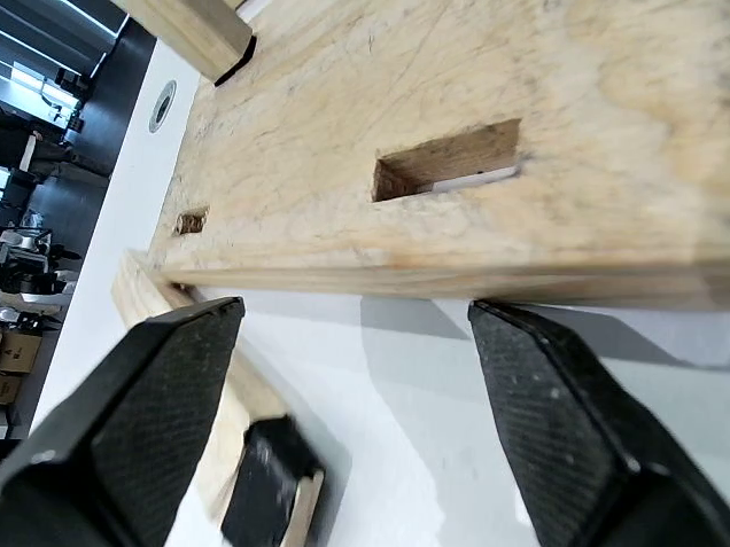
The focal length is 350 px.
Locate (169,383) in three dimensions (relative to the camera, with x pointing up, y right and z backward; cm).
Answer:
(-2.1, -3.6, -6.4)

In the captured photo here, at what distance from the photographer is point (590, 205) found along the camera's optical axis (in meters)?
0.062

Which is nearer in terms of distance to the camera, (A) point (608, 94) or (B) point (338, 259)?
(A) point (608, 94)

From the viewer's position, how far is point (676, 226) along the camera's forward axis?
0.055m

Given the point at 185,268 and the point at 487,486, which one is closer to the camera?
the point at 487,486

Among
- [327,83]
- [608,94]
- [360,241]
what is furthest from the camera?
[327,83]

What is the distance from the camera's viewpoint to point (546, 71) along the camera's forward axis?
0.075 m

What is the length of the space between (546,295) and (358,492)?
82 mm

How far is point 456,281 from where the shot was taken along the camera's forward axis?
3.23 inches

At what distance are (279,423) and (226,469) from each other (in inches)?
0.94

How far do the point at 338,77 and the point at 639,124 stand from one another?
95 mm

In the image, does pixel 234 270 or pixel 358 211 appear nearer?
pixel 358 211

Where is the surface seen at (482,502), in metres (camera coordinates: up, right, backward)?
(-0.058, 0.030, -0.085)

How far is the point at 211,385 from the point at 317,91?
0.108m

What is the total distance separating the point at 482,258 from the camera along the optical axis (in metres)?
0.070

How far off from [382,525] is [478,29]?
0.446 ft

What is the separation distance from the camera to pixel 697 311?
0.071 metres

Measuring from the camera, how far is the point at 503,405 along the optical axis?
2.93 inches

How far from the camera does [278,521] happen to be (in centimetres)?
10.0

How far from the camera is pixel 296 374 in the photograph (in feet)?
0.449

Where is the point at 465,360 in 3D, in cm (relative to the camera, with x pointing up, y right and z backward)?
(-2.5, 2.9, -9.8)

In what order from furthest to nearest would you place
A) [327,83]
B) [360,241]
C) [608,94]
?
1. [327,83]
2. [360,241]
3. [608,94]

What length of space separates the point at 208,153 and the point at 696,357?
0.679 feet
